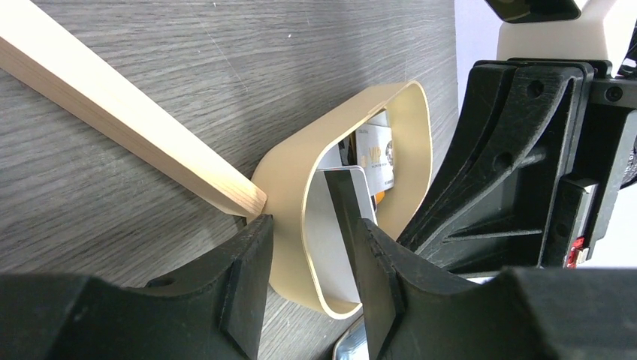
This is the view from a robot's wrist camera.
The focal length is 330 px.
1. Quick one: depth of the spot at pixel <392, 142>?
around 29.7 cm
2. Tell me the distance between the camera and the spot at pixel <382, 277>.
around 8.2 cm
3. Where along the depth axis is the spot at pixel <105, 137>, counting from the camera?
around 11.5 cm
